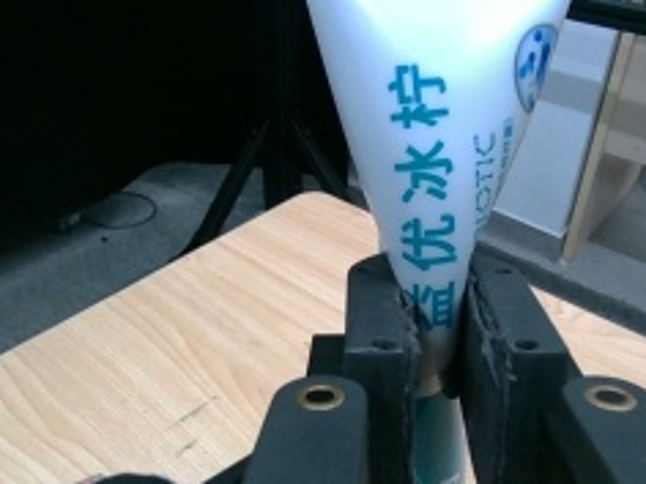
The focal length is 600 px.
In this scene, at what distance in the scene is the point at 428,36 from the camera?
0.072 m

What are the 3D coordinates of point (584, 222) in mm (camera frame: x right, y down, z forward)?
(685, -51, 1504)

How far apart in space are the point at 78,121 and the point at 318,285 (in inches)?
48.38

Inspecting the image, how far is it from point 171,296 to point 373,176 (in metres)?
0.454

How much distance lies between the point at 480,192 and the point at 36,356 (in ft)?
1.480

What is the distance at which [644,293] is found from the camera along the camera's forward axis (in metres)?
1.406

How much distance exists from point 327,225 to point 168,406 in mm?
254

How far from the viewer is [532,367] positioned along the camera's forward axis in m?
0.072

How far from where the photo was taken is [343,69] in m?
0.078

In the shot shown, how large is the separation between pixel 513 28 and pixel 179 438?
1.224 feet

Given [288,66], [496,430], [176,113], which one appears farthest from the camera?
[176,113]

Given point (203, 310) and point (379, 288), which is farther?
point (203, 310)

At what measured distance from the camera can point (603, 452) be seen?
0.058 meters

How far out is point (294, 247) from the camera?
0.573m

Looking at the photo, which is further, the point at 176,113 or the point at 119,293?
the point at 176,113

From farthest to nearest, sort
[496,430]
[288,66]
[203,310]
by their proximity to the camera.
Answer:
[288,66] → [203,310] → [496,430]

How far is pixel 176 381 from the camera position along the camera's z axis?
433 millimetres

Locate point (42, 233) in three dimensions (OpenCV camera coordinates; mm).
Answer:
(-759, -21, 1695)

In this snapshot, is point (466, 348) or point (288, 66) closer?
point (466, 348)

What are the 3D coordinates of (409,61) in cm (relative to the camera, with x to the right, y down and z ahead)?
(1.1, -2.2, 7.3)

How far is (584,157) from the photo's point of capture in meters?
1.395

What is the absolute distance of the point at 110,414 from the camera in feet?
1.345

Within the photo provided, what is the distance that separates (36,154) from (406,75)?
5.223ft
